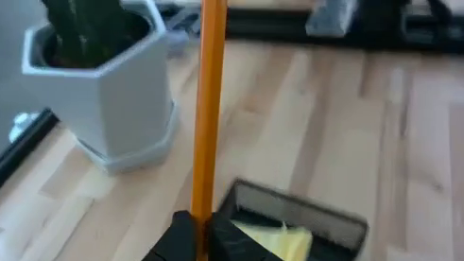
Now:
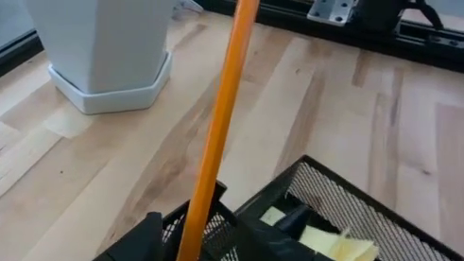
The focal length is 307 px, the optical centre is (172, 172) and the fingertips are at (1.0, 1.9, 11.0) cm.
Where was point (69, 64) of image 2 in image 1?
[88, 138]
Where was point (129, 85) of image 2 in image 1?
[143, 144]
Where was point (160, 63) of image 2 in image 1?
[167, 116]
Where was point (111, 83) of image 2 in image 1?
[127, 146]
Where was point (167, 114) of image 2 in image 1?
[180, 163]
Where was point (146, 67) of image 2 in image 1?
[155, 124]
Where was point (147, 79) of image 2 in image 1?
[158, 135]
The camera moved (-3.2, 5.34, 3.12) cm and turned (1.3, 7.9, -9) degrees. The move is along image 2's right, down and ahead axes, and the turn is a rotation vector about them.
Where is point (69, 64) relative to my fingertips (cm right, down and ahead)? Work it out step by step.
Same point in image 1: (88, 138)
Lens distortion: small
With the camera's turn undone = (88, 138) rotated by (-1.3, -7.9, 9) degrees = (47, 127)
Shift in y = 127 - 64 = 63 px
Pixels from centre = 127 - 172 = -45 px
Depth = (focal length × move down - pixels from centre × move ahead) / shift = (307 × 5.34 - (-45) × 3.12) / 63 = (1639.38 - (-140.4)) / 63 = 1779.78 / 63 = 28.3 cm
Right of the camera = (x - centre x) × depth / focal length = (69 - 172) × 28.3 / 307 = -9.5 cm
Down from the camera = (y - centre y) × depth / focal length = (64 - 172) × 28.3 / 307 = -10.0 cm
From the fingertips = (right, down, depth) - fingertips = (-9.5, -10.0, 28.3) - (1.0, 1.9, 11.0) = (-10.5, -11.9, 17.3) cm
Between the fingers? no
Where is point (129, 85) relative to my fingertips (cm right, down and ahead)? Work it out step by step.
Same point in image 1: (143, 144)
Lens distortion: small
With the camera's turn undone = (143, 144) rotated by (-1.3, -7.9, 9) degrees = (104, 143)
Shift in y = 143 - 85 = 58 px
Pixels from centre = 143 - 172 = -29 px
Depth = (focal length × move down - pixels from centre × move ahead) / shift = (307 × 5.34 - (-29) × 3.12) / 58 = (1639.38 - (-90.48)) / 58 = 1729.86 / 58 = 29.8 cm
Right of the camera = (x - centre x) × depth / focal length = (129 - 172) × 29.8 / 307 = -4.2 cm
Down from the camera = (y - centre y) × depth / focal length = (85 - 172) × 29.8 / 307 = -8.4 cm
From the fingertips = (right, down, depth) - fingertips = (-4.2, -8.4, 29.8) - (1.0, 1.9, 11.0) = (-5.2, -10.3, 18.8) cm
Between the fingers? no
